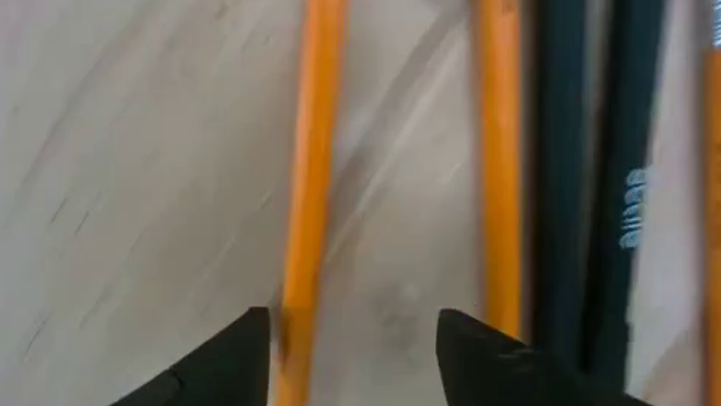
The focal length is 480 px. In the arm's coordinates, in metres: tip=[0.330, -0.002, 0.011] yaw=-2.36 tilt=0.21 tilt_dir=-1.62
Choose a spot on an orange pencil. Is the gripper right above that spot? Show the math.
Orange pencil: at (306, 228)
Where the gripper would land: (350, 319)
Gap right in the image: about -0.011 m
Gap up in the image: about 0.023 m
Image right, in the arm's axes = (cos(yaw), sin(yaw)) = (cos(-2.36), sin(-2.36)) = (-0.710, -0.704)
Image up, in the arm's axes = (-sin(yaw), cos(yaw)) = (0.704, -0.710)
Move = gap right * image right + gap up * image up = -0.011 * (-0.710, -0.704) + 0.023 * (0.704, -0.710) = (0.024, -0.009) m
New position = tip + move = (0.330, -0.002) + (0.024, -0.009) = (0.354, -0.011) m
Distance to move = sqrt(0.024^2 + (-0.009)^2) = 0.026 m
Lined up (within 0.02 m)? 0.026 >= 0.02, so no
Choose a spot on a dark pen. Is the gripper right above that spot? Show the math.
Dark pen: at (619, 182)
Where the gripper would land: (350, 319)
Gap right in the image: about 0.058 m
Gap up in the image: about 0.033 m
Image right, in the arm's axes = (cos(yaw), sin(yaw)) = (cos(-2.36), sin(-2.36)) = (-0.710, -0.704)
Image up, in the arm's axes = (-sin(yaw), cos(yaw)) = (0.704, -0.710)
Move = gap right * image right + gap up * image up = 0.058 * (-0.710, -0.704) + 0.033 * (0.704, -0.710) = (-0.018, -0.064) m
New position = tip + move = (0.330, -0.002) + (-0.018, -0.064) = (0.312, -0.066) m
Distance to move = sqrt((-0.018)^2 + (-0.064)^2) = 0.066 m
Lined up (within 0.02 m)? 0.066 >= 0.02, so no
